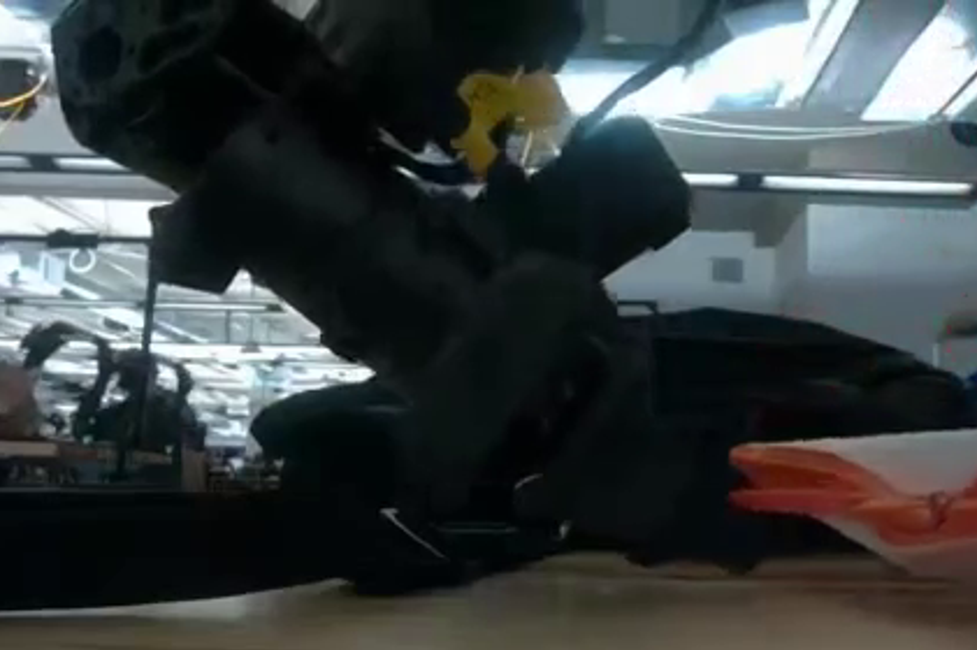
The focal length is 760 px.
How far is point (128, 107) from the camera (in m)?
0.24
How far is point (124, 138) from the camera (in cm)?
24.9
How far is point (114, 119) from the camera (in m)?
0.24
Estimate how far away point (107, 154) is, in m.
0.25
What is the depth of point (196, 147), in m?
0.25
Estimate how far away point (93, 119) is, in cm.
25.1
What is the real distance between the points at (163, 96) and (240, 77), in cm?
2.6
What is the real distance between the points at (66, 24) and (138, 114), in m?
0.05
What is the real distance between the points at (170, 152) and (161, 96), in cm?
1.7
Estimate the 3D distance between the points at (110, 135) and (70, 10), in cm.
4.9
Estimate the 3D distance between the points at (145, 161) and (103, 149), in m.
0.01
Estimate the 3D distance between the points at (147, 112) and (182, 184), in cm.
2.9
